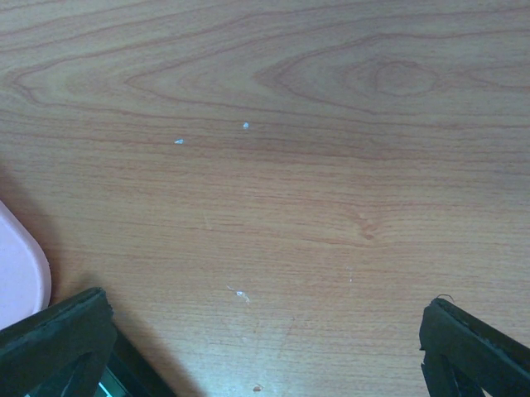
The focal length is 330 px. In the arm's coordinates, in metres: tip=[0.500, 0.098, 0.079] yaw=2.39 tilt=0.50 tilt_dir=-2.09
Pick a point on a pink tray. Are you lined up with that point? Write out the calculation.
Pink tray: at (25, 269)
Spot straight below the gripper: (285, 271)
Error right in the image ~ -0.139 m
Error up in the image ~ -0.003 m
Image right, in the arm's axes = (cos(yaw), sin(yaw)) = (cos(2.39), sin(2.39)) = (-0.731, 0.683)
Image up, in the arm's axes = (-sin(yaw), cos(yaw)) = (-0.683, -0.731)
Move = error right * image right + error up * image up = -0.139 * (-0.731, 0.683) + (-0.003) * (-0.683, -0.731) = (0.104, -0.093) m
Target = tip + move = (0.500, 0.098) + (0.104, -0.093) = (0.604, 0.005) m
Length of the move = sqrt(0.104**2 + (-0.093)**2) = 0.140 m
Lined up (within 0.02 m)? 0.140 >= 0.02, so no
